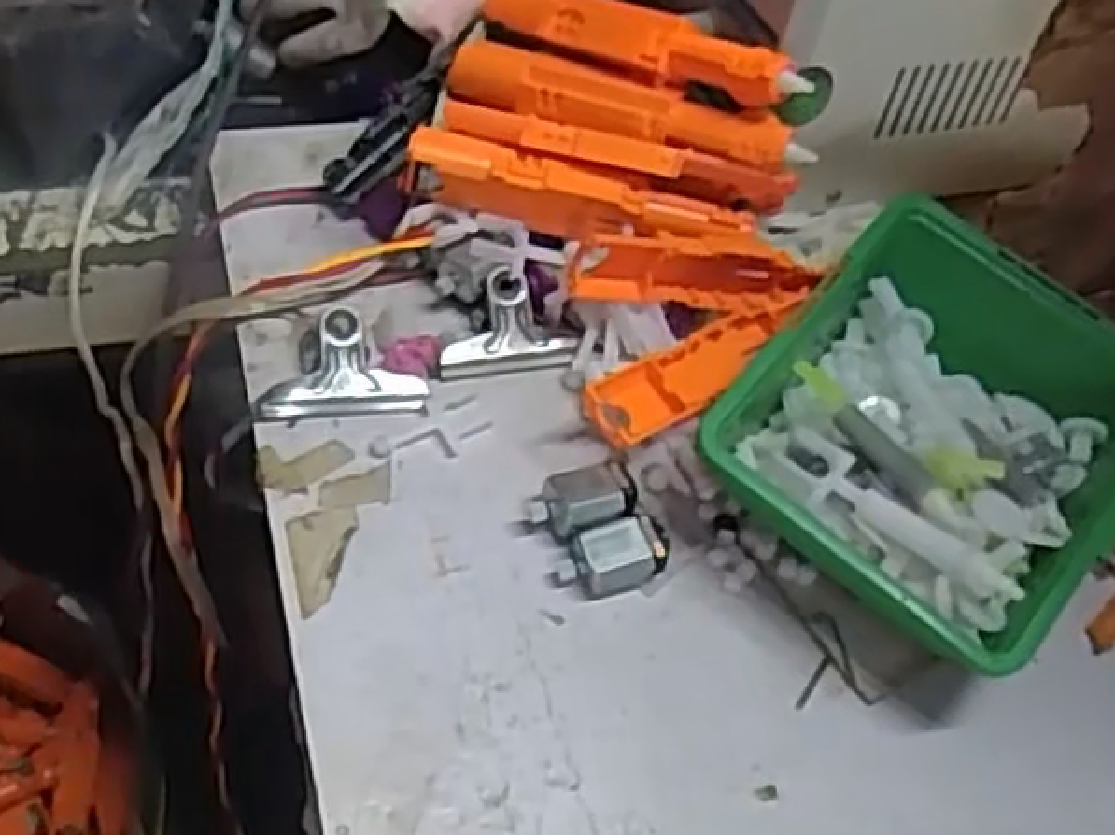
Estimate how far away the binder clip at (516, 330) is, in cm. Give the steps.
Opposite edges: (444, 347), (577, 346)
True size ≈ 4.6 cm
Size in pixels = √((577 − 444)² + (347 − 346)²) = 133 px
Focal length ≈ 1250 px
Distance from the camera = focal length × true size ÷ size in pixels = 1250 × 4.6 ÷ 133 = 43.2 cm
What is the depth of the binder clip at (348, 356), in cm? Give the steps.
Opposite edges: (254, 404), (430, 392)
True size ≈ 5.9 cm
Size in pixels = √((430 − 254)² + (404 − 392)²) = 176 px
Distance from the camera = focal length × true size ÷ size in pixels = 1250 × 5.9 ÷ 176 = 41.9 cm
